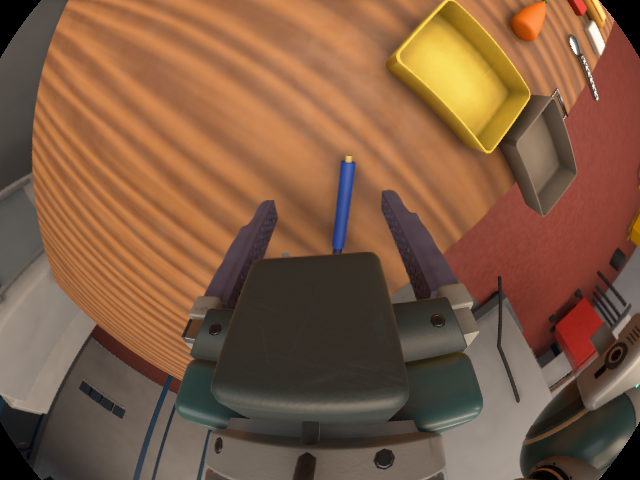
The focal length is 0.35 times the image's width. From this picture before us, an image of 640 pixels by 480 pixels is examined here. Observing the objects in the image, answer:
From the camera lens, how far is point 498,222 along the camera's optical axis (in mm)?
1067

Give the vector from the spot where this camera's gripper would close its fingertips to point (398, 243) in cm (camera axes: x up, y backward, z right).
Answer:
(-2.9, 4.4, 3.9)

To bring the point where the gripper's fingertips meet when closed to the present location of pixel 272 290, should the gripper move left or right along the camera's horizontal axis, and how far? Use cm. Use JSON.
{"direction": "left", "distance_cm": 1.6}

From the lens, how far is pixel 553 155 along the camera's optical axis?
188 mm

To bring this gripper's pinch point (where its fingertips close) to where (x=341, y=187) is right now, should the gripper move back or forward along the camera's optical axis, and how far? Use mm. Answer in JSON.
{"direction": "forward", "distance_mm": 71}

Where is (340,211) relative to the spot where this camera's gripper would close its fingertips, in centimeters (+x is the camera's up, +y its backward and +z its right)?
(0.5, -8.4, 1.7)

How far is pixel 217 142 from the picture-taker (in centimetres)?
22.4

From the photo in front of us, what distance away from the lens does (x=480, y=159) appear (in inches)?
8.57

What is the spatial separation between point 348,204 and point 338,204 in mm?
11

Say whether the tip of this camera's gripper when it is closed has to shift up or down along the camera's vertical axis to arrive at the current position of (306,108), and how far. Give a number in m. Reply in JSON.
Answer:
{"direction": "up", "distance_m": 0.111}

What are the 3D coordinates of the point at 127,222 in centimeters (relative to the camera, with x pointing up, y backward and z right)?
(3.1, -28.6, -33.9)

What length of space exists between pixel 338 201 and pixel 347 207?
1.2 cm

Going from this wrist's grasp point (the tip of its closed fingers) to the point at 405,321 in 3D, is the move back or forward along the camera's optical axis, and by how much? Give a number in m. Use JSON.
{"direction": "back", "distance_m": 0.110}

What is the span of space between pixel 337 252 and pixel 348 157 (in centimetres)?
12.0

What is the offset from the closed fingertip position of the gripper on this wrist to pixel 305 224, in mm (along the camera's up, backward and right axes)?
(-8, -112, -25)

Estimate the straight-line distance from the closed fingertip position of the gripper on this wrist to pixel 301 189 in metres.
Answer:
0.098

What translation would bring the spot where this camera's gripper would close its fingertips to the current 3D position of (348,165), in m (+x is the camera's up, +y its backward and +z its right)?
(0.051, -0.055, 0.023)

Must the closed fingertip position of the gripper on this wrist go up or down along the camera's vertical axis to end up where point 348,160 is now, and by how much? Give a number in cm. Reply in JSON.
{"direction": "up", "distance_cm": 5.7}

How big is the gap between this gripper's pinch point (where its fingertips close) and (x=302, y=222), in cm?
11.5

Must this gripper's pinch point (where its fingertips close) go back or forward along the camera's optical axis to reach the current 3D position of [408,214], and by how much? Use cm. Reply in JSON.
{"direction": "back", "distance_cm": 4.3}
